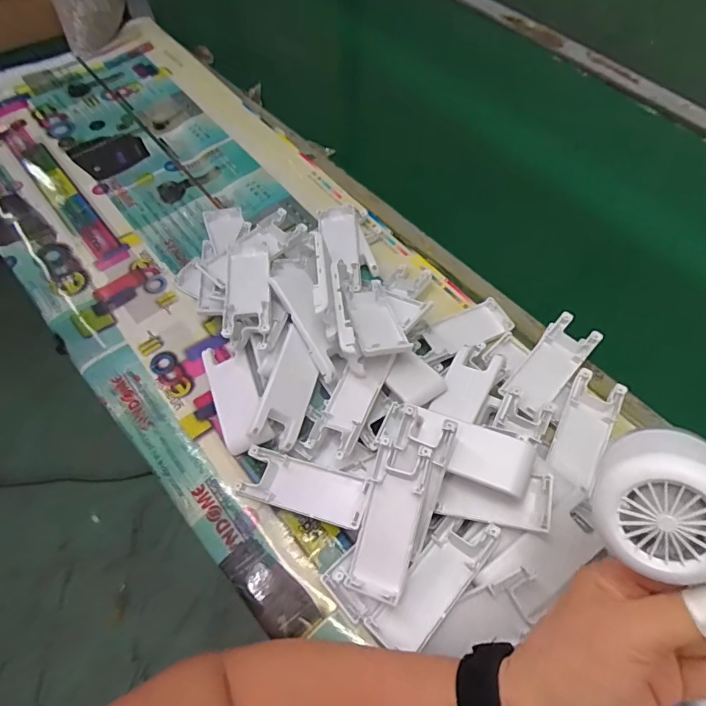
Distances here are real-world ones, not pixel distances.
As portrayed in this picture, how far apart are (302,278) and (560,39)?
60.8 centimetres

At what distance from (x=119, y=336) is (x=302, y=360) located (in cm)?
19.0

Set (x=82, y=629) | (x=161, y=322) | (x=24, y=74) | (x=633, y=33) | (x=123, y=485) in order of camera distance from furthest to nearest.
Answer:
(x=123, y=485) > (x=82, y=629) > (x=633, y=33) > (x=24, y=74) > (x=161, y=322)

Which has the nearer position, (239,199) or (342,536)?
(342,536)

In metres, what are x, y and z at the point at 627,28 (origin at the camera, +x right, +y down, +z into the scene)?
(0.419, -0.497, 0.745)

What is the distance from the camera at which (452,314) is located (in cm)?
46.8

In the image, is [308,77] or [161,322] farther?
[308,77]

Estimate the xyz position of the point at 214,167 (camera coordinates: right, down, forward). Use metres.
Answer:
(-0.164, -0.221, 0.580)

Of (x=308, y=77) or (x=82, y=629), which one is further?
(x=308, y=77)

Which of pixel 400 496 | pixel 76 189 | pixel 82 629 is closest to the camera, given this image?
pixel 400 496

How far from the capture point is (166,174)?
572mm

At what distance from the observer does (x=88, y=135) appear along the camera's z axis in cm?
61.4

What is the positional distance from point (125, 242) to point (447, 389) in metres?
0.370

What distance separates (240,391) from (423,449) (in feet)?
0.519

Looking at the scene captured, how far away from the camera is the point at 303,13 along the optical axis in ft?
3.723

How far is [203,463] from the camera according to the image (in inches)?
15.54

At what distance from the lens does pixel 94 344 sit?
457 mm

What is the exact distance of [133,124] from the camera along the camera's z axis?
2.029ft

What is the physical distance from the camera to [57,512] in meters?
1.077

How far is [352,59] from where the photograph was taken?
0.996 meters

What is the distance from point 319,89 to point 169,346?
0.957 metres

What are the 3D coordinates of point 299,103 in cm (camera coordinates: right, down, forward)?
(-13.0, -59.8, 117.0)

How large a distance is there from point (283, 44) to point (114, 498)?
1.129m
